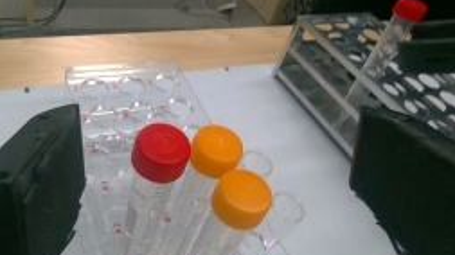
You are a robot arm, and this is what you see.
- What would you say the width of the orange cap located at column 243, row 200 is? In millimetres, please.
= 20
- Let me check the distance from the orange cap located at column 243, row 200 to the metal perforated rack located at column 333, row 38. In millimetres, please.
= 267
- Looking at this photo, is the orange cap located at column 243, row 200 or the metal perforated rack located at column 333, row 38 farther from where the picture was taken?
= metal perforated rack
